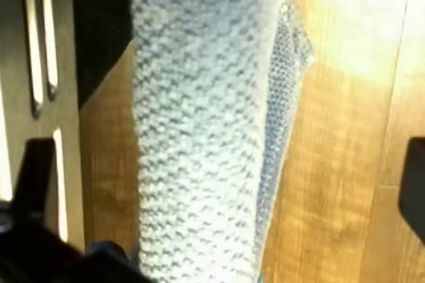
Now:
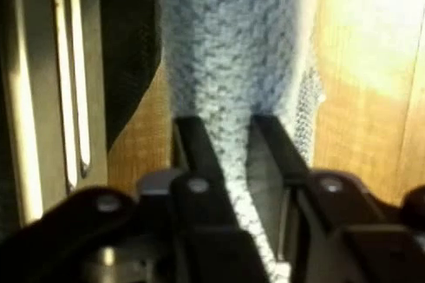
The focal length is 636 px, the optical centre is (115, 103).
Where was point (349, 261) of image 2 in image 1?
on the gripper
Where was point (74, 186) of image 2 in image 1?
[36, 109]
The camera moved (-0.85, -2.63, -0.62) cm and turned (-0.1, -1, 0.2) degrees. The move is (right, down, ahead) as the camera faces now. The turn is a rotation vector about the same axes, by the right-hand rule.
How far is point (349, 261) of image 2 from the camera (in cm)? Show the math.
Same point in image 1: it moves with the camera, so can't triangulate
Depth ≈ 9.8 cm
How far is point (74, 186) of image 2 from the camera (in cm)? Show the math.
Same point in image 1: (36, 109)
Lens distortion: small
Without the rotation = (36, 109) rotated by (0.1, 1, -0.2) degrees = (47, 108)
Disparity in y = 108 - 186 = -78 px
Pixels from centre = 108 - 103 = 5 px
Depth = (focal length × move down - pixels from centre × move ahead) / disparity = (636 × (-2.63) - 5 × (-0.62)) / (-78) = (-1672.68 - (-3.1)) / (-78) = -1669.58 / (-78) = 21.4 cm
